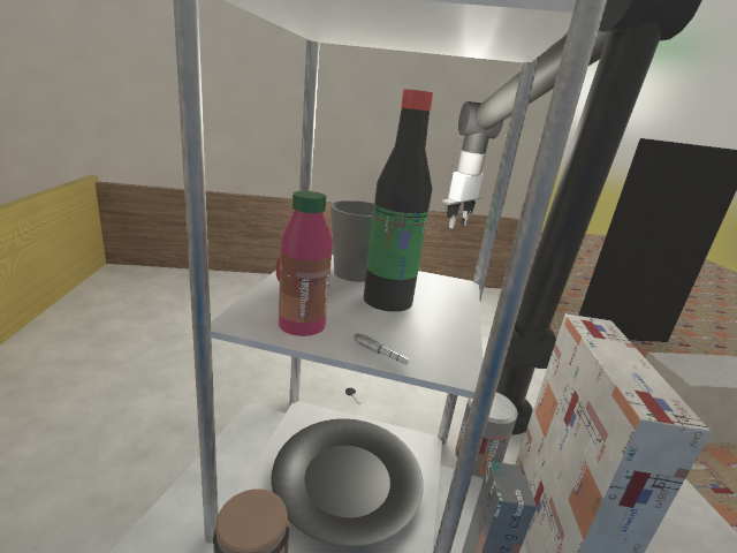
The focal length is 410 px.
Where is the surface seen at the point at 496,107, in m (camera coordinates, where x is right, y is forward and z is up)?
(0.253, 0.819, 0.333)

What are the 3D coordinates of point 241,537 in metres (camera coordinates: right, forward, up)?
(-0.115, 0.376, -0.236)

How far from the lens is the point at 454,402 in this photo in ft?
2.16

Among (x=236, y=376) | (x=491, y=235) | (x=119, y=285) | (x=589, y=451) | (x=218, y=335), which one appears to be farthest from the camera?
(x=119, y=285)

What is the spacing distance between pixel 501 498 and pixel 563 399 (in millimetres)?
166

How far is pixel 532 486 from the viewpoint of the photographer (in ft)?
1.79

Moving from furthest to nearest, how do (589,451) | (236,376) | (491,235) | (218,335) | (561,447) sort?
(236,376) > (491,235) > (561,447) > (589,451) > (218,335)

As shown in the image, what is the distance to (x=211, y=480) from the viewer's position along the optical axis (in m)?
0.46

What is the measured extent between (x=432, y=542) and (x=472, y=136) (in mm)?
795

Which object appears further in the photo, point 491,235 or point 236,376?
point 236,376

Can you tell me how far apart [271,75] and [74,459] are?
8.240 ft

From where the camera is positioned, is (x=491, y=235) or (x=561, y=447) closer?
(x=561, y=447)

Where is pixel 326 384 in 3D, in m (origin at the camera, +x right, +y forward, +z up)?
(-0.081, 0.802, -0.208)

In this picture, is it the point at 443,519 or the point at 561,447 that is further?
the point at 561,447

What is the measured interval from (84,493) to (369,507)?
37.2 cm

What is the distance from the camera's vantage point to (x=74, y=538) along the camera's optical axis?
48.7 centimetres

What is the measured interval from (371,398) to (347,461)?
0.17 m

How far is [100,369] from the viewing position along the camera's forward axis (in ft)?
2.52

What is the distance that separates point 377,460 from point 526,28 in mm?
573

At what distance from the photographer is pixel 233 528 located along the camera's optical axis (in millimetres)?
383

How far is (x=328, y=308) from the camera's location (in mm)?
463

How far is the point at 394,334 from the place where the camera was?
1.395 ft

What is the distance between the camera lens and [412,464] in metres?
0.61
